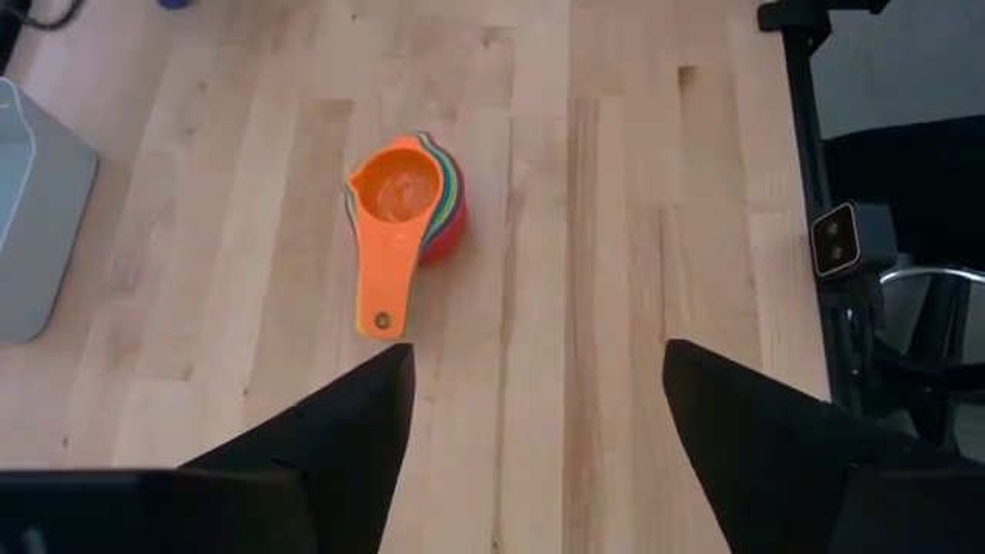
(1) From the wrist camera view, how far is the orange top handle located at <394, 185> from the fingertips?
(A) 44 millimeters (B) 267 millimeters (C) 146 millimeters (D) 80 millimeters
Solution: (B) 267 millimeters
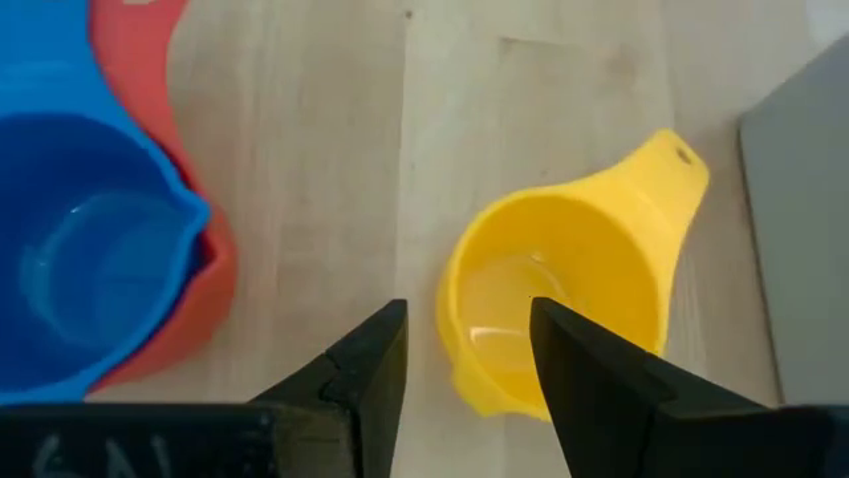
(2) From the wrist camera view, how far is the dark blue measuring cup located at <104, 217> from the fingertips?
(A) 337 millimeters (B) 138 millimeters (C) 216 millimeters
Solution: (B) 138 millimeters
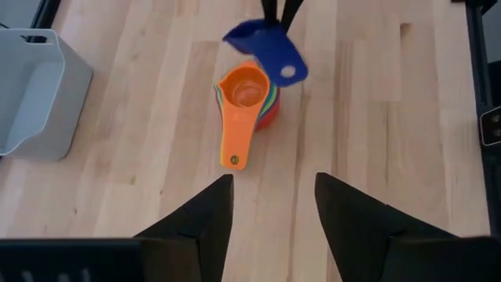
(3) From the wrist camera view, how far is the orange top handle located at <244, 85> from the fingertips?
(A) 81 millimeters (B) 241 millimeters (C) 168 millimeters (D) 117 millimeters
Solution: (B) 241 millimeters
